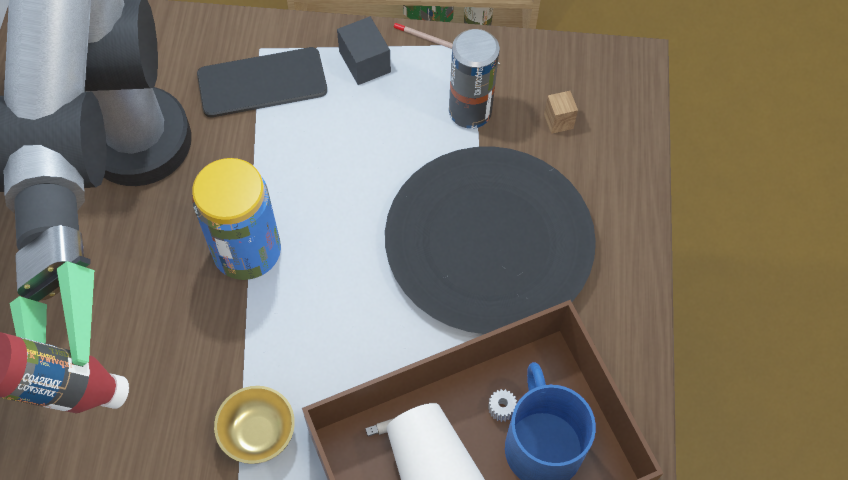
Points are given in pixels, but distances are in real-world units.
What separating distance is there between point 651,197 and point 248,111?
0.50m

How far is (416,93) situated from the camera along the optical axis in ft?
4.35

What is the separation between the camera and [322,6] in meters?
2.51

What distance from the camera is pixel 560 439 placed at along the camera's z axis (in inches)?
44.19

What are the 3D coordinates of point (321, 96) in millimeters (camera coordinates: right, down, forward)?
(-127, -177, 1320)

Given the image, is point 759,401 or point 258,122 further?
point 759,401

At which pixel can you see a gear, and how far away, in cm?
(504, 400), 113.2 cm

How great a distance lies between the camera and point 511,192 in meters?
1.26

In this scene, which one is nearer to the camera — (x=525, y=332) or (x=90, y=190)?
(x=525, y=332)

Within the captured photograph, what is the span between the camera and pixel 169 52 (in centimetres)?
135.3

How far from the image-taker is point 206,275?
1213 millimetres

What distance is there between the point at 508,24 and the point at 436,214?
134.6cm

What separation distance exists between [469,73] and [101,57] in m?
0.40

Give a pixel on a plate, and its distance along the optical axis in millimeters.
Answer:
[489, 238], 1232 millimeters

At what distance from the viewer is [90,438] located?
44.33 inches

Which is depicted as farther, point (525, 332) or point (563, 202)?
point (563, 202)

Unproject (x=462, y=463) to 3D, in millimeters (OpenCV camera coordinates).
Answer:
(37, 218, 1040)

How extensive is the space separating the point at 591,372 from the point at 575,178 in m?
0.26

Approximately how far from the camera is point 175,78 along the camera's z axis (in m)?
1.33
